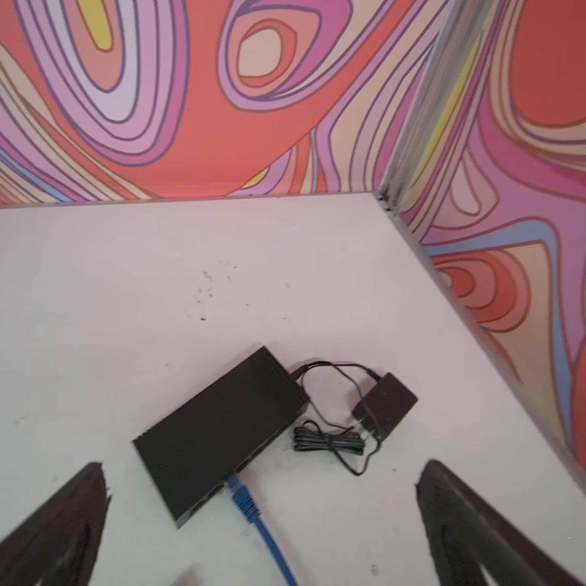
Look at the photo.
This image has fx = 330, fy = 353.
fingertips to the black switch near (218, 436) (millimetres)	183
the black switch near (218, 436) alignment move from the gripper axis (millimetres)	left 29, then down 129
